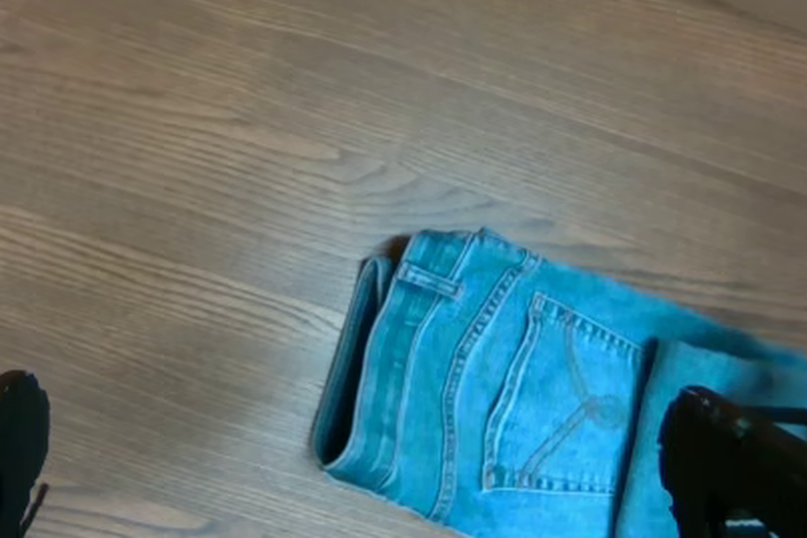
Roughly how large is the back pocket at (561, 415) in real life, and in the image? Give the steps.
True span ≈ 13.1 cm
Edges: (541, 490), (588, 318)
Span in pixels = √((588 − 541)² + (490 − 318)²) = 178 px
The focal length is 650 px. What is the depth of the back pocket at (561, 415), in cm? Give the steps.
Depth = focal length × true span ÷ span in pixels = 650 × 13.1 ÷ 178 = 47.8 cm
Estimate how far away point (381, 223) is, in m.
0.517
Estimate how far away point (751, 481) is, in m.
0.075
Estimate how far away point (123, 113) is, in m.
0.505
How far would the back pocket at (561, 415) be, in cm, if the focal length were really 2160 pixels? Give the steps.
Depth = focal length × true span ÷ span in pixels = 2160 × 13.1 ÷ 178 = 159.0 cm
